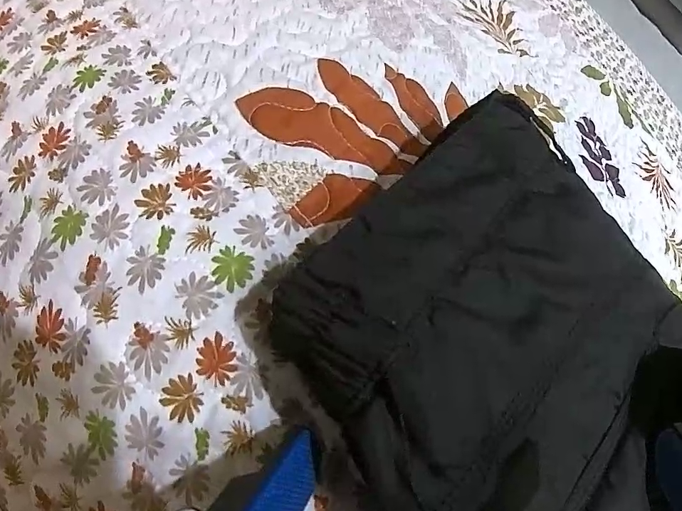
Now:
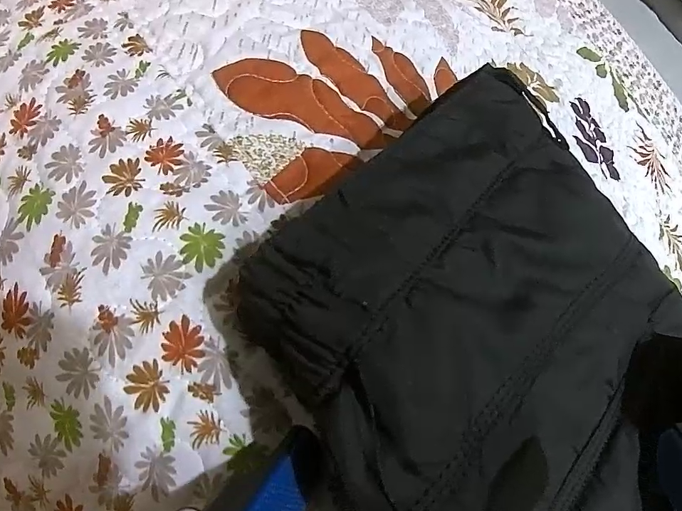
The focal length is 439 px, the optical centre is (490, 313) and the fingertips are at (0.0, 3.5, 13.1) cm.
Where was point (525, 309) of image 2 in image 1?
[535, 325]
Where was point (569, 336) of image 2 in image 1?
[578, 349]
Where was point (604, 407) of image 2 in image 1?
[611, 416]
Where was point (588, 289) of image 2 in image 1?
[595, 305]
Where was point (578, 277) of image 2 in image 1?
[586, 293]
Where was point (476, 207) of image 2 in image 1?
[490, 230]
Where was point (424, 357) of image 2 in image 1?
[446, 371]
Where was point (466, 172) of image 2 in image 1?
[479, 197]
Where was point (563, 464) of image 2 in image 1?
[574, 469]
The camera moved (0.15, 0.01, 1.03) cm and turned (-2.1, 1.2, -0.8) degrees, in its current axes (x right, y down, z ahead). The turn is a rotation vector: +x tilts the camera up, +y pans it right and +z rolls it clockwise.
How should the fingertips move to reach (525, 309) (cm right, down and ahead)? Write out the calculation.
Same point in image 1: (535, 325)
Lens distortion: small
With the camera's turn undone = (535, 325) rotated by (2.1, -1.2, 0.8) degrees = (526, 309)
Disparity in x = 526 - 525 = 1 px, too small to triangulate
Depth: about 13.6 cm
Right of the camera = (x - centre x) * depth / focal length = (525 - 490) * 13.6 / 439 = 1.1 cm
Down from the camera = (y - centre y) * depth / focal length = (309 - 313) * 13.6 / 439 = -0.1 cm
From the fingertips = (right, down, depth) - fingertips = (1.1, -0.1, 13.6) - (0.0, 3.5, 13.1) = (1.1, -3.6, 0.5) cm
Between the fingers? no
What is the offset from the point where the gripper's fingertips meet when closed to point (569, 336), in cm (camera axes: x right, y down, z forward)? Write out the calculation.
Same point in image 1: (578, 349)
Lens distortion: small
With the camera's turn undone = (578, 349) rotated by (2.1, -1.2, 0.8) degrees = (568, 334)
Disparity in y = 334 - 336 = -2 px, too small to triangulate
Depth: about 14.8 cm
Right of the camera = (x - centre x) * depth / focal length = (569 - 490) * 14.8 / 439 = 2.7 cm
Down from the camera = (y - centre y) * depth / focal length = (336 - 313) * 14.8 / 439 = 0.8 cm
From the fingertips = (right, down, depth) - fingertips = (2.7, 0.8, 14.8) - (0.0, 3.5, 13.1) = (2.7, -2.7, 1.7) cm
Between the fingers? no
